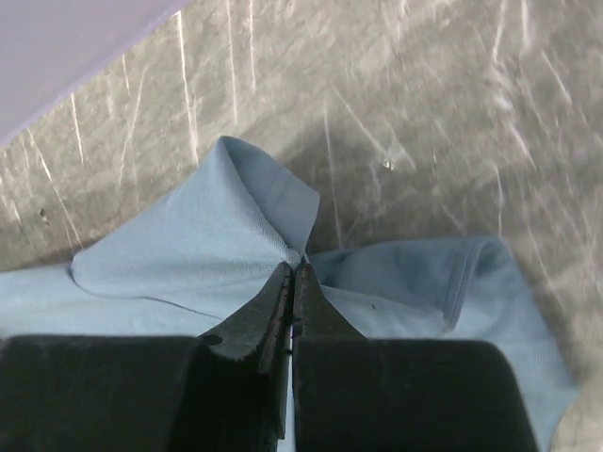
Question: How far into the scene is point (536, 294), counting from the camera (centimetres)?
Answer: 19.1 cm

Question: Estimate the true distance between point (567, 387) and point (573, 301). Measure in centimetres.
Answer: 4.7 cm

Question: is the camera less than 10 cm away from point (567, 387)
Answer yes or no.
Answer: no

